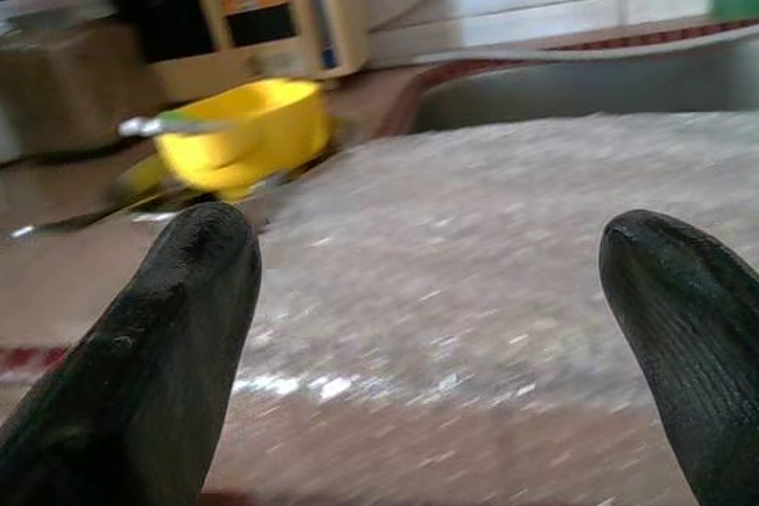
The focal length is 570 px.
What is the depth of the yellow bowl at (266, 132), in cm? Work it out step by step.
Real size ~ 10.4 cm
Opposite edges: (170, 167), (325, 111)
Size in pixels = sqrt((325 - 170)**2 + (167 - 111)**2) = 165 px
Depth = focal length * real size / size in pixels = 570 * 10.4 / 165 = 35.9 cm
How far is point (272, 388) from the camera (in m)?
0.215
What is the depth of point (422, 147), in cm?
33.2
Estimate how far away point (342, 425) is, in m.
0.212
